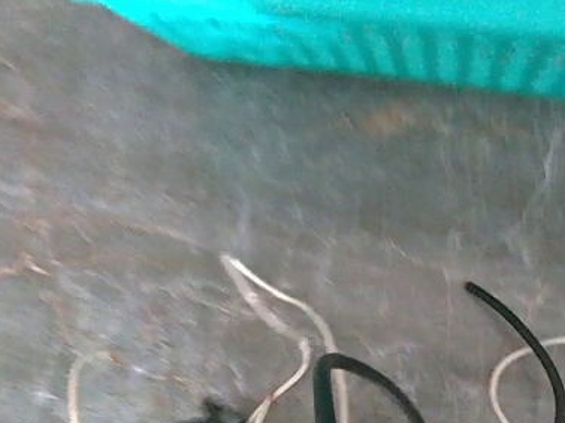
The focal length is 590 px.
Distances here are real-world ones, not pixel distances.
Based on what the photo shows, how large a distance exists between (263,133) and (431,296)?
8.9cm

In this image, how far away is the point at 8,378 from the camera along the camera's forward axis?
0.23 metres

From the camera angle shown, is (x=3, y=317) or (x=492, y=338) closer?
(x=492, y=338)

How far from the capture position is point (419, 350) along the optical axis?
194mm

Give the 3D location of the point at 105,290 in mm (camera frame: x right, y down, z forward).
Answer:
(-67, 30, 228)

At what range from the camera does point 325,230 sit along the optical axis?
0.701ft

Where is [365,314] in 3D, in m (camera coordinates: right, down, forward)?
(0.029, 0.036, 0.202)

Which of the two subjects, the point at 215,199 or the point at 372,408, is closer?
the point at 372,408

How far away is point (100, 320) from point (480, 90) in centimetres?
16.7

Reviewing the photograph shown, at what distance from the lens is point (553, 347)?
0.18 meters

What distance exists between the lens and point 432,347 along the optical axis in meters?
0.19

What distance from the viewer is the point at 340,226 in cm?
21.3

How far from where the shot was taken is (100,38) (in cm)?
26.1

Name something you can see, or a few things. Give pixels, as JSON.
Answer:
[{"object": "black strand", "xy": [323, 407]}]

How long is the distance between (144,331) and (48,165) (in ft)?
0.27

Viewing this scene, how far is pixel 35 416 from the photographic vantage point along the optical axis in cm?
22.0

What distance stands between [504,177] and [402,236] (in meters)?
0.04

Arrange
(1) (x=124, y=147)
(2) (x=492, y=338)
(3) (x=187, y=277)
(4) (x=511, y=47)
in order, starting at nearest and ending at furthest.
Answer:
(4) (x=511, y=47) → (2) (x=492, y=338) → (3) (x=187, y=277) → (1) (x=124, y=147)
